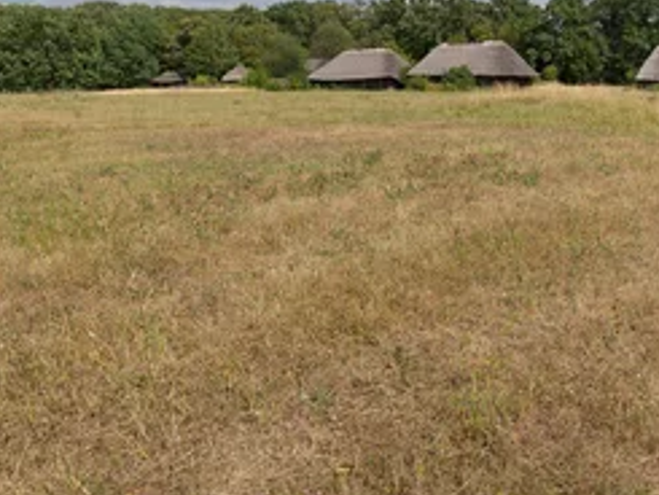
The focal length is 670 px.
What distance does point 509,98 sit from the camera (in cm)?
2618

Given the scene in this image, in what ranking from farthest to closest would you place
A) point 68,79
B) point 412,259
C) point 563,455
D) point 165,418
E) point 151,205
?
point 68,79 > point 151,205 > point 412,259 > point 165,418 > point 563,455

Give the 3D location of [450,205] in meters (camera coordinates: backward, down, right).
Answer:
(-8.21, -0.52, 1.53)

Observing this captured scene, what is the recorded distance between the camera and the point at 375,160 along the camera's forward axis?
12156 mm

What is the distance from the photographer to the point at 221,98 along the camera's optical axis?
39261mm

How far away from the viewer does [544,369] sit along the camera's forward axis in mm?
4099

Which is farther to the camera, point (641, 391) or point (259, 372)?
point (259, 372)

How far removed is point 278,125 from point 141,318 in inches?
648

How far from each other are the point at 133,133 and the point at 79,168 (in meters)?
6.71

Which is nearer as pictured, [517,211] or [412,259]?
[412,259]

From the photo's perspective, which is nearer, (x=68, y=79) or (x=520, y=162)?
(x=520, y=162)

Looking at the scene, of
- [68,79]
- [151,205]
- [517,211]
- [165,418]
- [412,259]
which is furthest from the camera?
[68,79]

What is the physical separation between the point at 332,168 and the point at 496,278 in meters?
6.48

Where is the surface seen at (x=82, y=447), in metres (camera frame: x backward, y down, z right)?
(-4.05, 1.00, -1.21)

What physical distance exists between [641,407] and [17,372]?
12.5 ft

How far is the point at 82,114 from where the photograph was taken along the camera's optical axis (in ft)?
88.7

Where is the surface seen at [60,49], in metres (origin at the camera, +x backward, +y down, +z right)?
(-76.78, -21.36, -27.35)

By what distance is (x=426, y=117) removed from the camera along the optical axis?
2201 centimetres

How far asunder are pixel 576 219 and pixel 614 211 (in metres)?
0.56

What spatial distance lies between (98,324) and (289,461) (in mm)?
2412

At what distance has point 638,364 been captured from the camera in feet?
13.2

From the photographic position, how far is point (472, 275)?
5732mm

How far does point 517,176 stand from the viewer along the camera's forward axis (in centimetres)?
962
